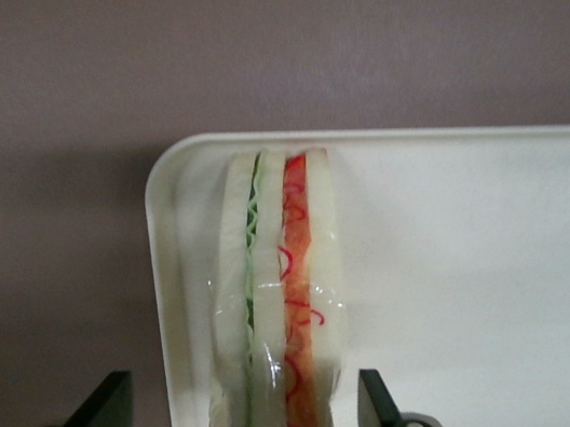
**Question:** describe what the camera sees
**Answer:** A plastic-wrapped sandwich with green and red-orange fillings sits in a white tray on a brownish surface, with dark gripper fingertips at the bottom edge.

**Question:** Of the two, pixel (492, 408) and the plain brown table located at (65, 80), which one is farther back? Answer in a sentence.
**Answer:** Pixel (492, 408) lies farther out.

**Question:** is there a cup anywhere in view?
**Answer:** No, no cup in view.

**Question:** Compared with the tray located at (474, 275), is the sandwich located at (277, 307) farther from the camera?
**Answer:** No

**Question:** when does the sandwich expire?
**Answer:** Can't tell from the photo.

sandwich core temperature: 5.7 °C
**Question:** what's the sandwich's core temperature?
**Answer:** 5.7 °C

